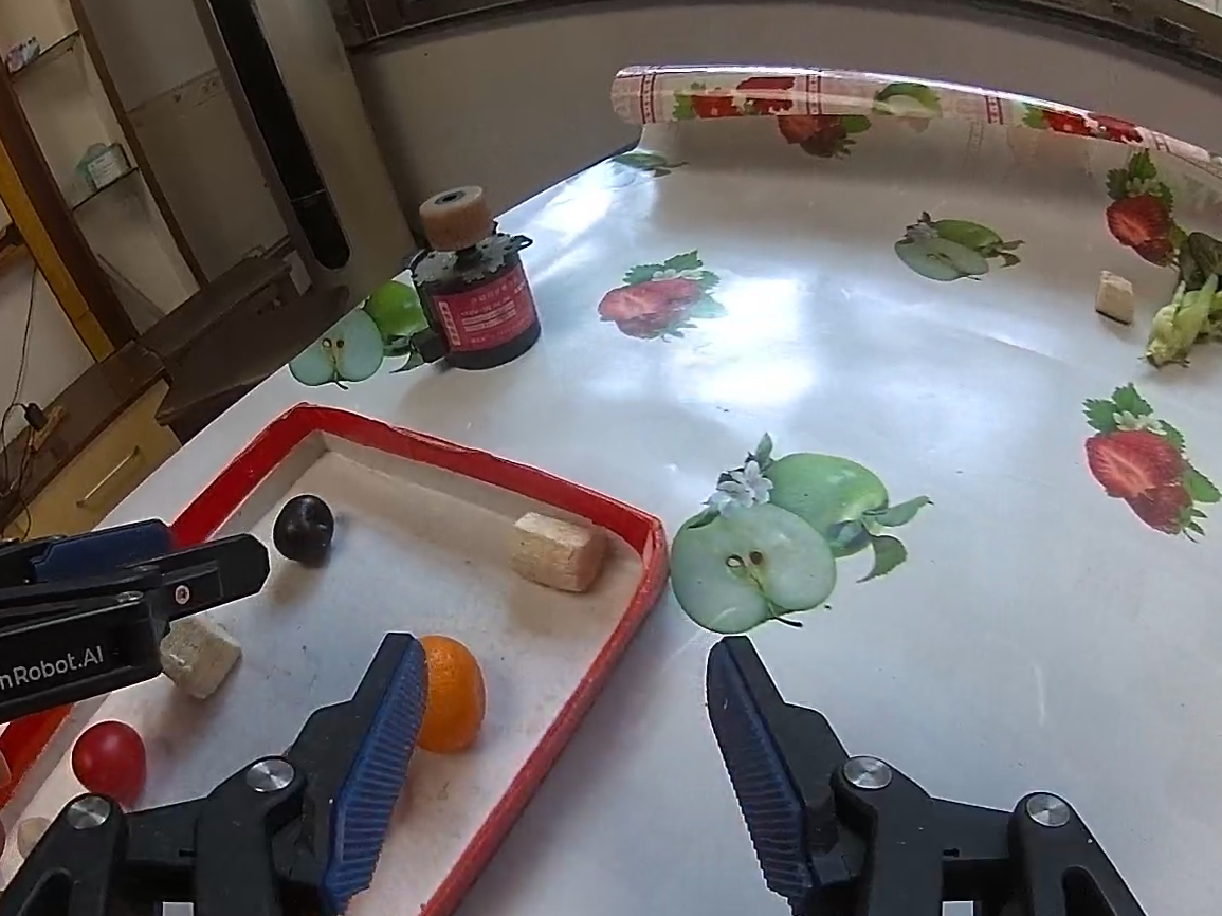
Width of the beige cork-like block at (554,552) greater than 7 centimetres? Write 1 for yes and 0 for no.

0

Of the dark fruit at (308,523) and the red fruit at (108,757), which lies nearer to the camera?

That would be the red fruit.

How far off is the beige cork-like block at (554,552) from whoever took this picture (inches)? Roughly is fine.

Estimated at 9 inches.

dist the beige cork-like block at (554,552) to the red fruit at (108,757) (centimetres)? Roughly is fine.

Around 19 centimetres.

